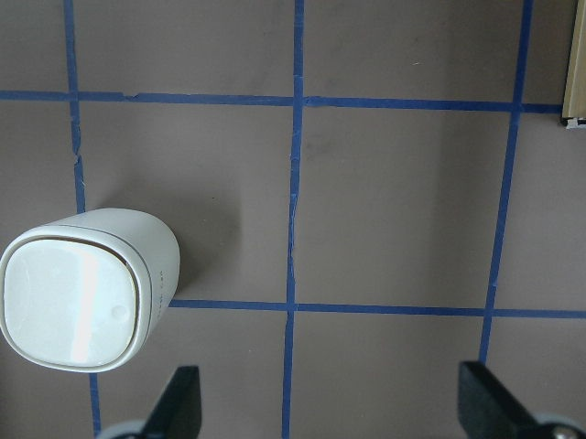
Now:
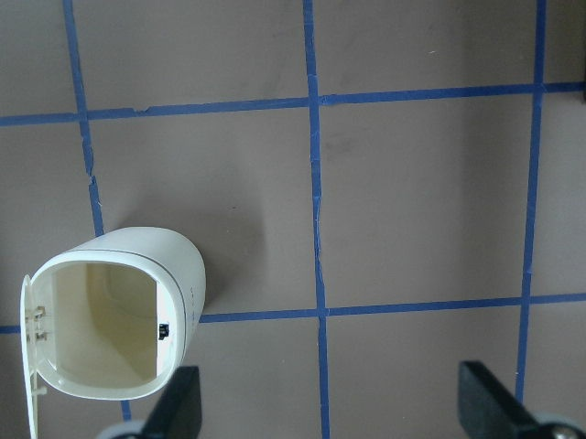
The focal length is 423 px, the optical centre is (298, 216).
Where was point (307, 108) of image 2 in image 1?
[291, 107]
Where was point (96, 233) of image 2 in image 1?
[78, 211]
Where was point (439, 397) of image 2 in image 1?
[398, 399]
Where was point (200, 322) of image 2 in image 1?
[170, 306]
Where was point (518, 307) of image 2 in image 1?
[481, 318]
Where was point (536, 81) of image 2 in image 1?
[514, 101]
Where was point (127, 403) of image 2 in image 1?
[95, 377]
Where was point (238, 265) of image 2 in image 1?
[213, 254]
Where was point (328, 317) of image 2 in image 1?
[296, 312]
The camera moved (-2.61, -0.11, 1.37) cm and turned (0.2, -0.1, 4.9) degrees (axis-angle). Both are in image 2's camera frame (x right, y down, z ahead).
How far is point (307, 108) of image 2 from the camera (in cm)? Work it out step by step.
Same point in image 1: (291, 107)
Lens distortion: small
Without the rotation = (291, 107) rotated by (-0.2, 0.1, -4.9) degrees = (283, 110)
Disparity in x = 283 − 307 = -24 px
Pixels from centre = 283 − 298 = -15 px
Depth = (focal length × move right − pixels from centre × move ahead) / disparity = (423 × (-2.61) − (-15) × 1.37) / (-24) = (-1104.03 − (-20.55)) / (-24) = -1083.48 / (-24) = 45.1 cm
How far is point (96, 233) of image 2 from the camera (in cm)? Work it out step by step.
Same point in image 1: (78, 211)
Lens distortion: small
Without the rotation = (78, 211) rotated by (-0.2, 0.1, -4.9) degrees = (79, 231)
Disparity in x = 79 − 96 = -17 px
Pixels from centre = 79 − 298 = -219 px
Depth = (focal length × move right − pixels from centre × move ahead) / disparity = (423 × (-2.61) − (-219) × 1.37) / (-17) = (-1104.03 − (-300.03)) / (-17) = -804 / (-17) = 47.3 cm
